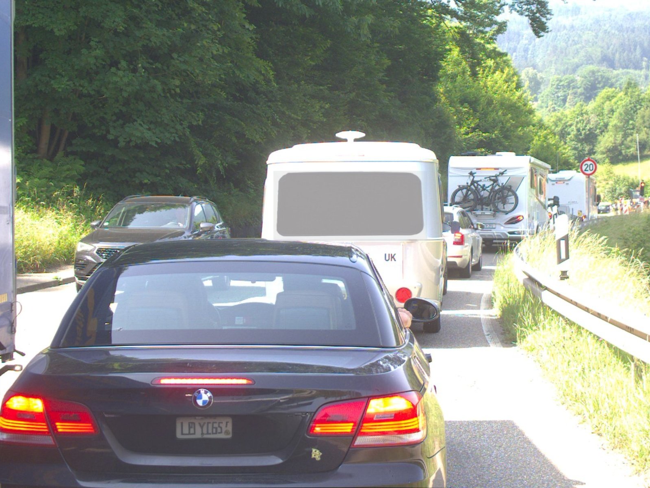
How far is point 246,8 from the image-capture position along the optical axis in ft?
126

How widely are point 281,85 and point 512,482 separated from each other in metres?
35.5

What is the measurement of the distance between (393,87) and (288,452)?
48483 millimetres

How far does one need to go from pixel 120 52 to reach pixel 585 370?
83.0 feet

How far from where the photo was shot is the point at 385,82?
171 feet

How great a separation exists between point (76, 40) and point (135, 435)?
30.2m

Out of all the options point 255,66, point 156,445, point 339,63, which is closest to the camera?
point 156,445

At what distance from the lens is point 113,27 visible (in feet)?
112

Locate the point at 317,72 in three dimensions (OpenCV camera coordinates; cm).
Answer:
(-26, -555, 4538)

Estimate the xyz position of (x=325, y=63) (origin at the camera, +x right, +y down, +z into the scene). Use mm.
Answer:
(8, -5610, 43486)

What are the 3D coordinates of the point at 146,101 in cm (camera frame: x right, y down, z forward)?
(-445, -353, 3471)

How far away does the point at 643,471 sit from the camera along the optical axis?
26.2ft

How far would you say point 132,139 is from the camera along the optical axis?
34016 millimetres

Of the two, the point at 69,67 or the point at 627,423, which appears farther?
the point at 69,67

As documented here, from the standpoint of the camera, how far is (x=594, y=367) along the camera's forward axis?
10.9 meters

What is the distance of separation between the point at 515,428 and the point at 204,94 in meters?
31.0

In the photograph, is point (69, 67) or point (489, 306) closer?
point (489, 306)

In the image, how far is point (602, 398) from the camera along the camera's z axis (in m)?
9.53

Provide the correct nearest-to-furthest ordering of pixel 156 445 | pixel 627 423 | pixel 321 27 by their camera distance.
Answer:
pixel 156 445 < pixel 627 423 < pixel 321 27

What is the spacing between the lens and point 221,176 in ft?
128

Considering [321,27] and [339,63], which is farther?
[339,63]

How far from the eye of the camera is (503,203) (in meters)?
38.2

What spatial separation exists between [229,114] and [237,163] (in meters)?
1.34
